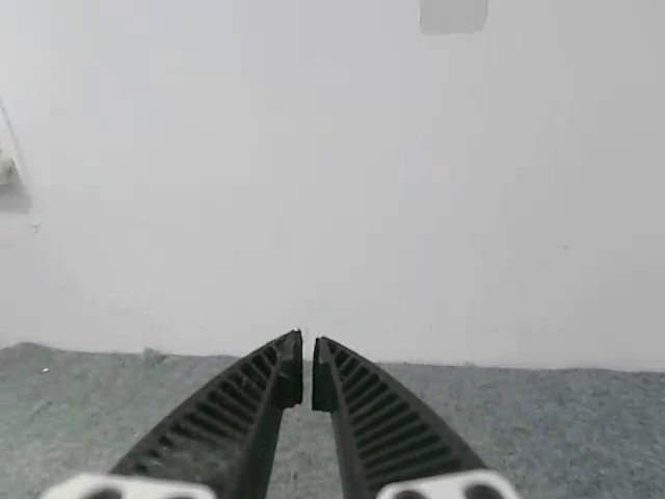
Query: Need depth of the pale wall located at (333, 156) from the camera. Round it.
Result: 20 in.
Query: Say how far point (536, 461) is from the pale wall located at (333, 156). Round it.
Result: 14 in.
Query: Which lies at a shorter distance from the camera: point (576, 373) or point (601, 78)?
Result: Point (601, 78).
